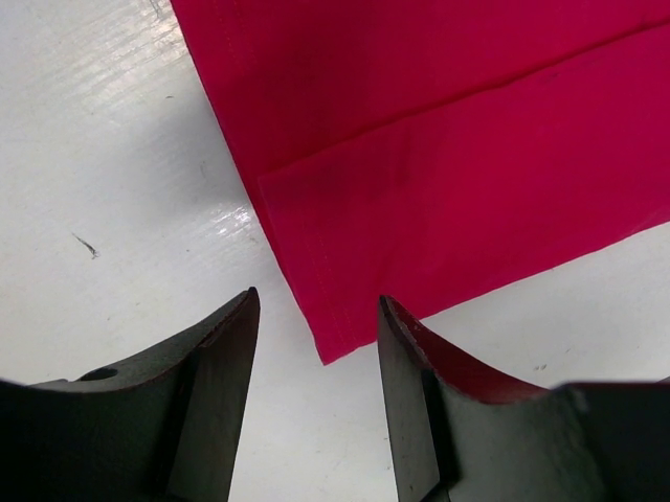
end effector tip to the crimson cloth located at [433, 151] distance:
9.0 centimetres.
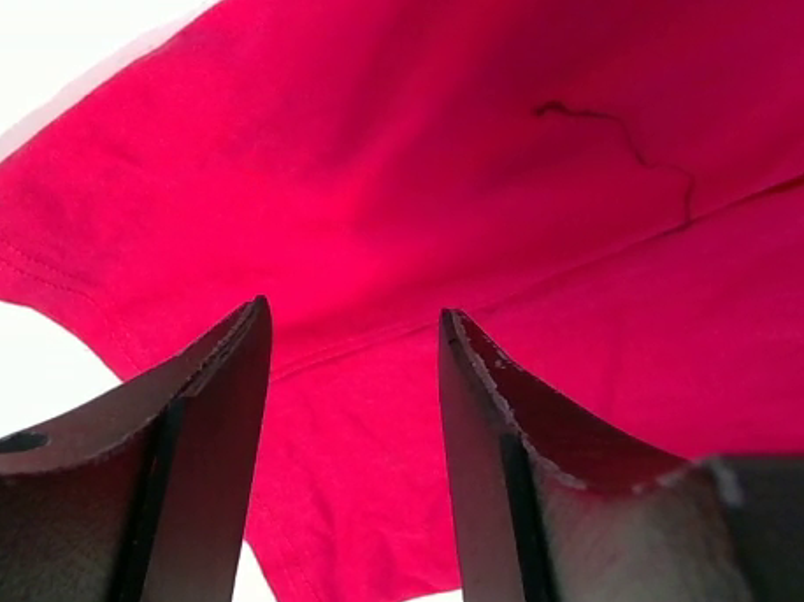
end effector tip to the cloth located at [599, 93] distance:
7.9 centimetres.
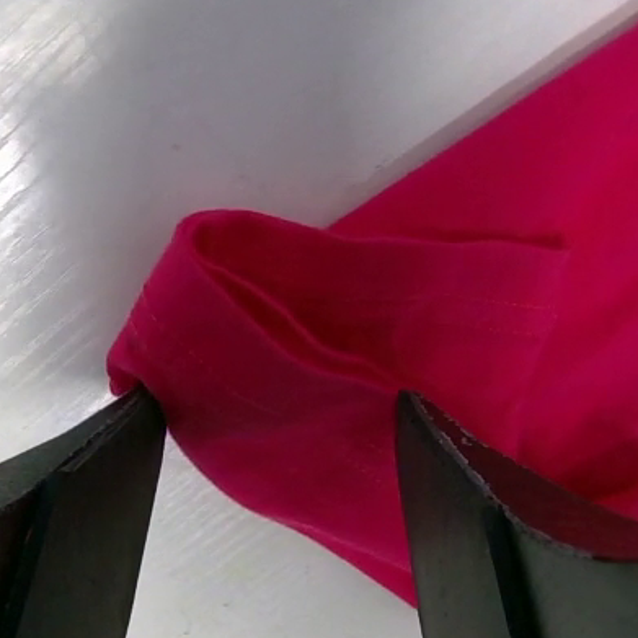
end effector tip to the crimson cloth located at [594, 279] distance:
8.6 centimetres.
